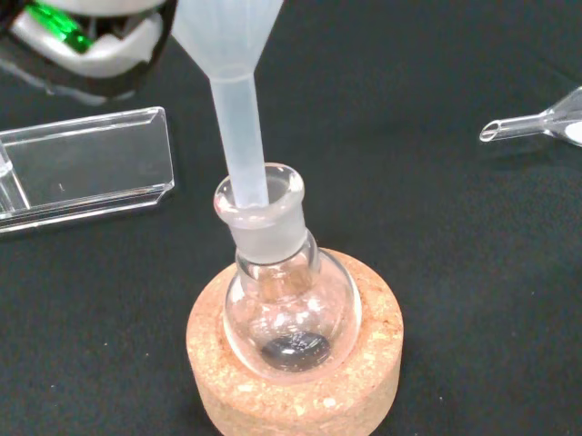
Is the flask at (x=291, y=310) more distant from the camera than 0.11 m?
A. No B. Yes
B.

the depth at the point at (x=350, y=151)?
A. 0.339 m B. 0.558 m
A.

If I'm looking through this camera, how far away is the point at (x=168, y=257)?
A. 0.275 m B. 0.982 m C. 0.643 m D. 0.420 m
A.

What distance separates the point at (x=417, y=159) from the camera?
A. 0.329 m B. 0.194 m
A.

Depth reading at the point at (x=561, y=158)?
A. 0.321 m B. 0.186 m C. 0.554 m
A.

Say the depth of the point at (x=343, y=300).
A. 0.191 m B. 0.093 m
A.

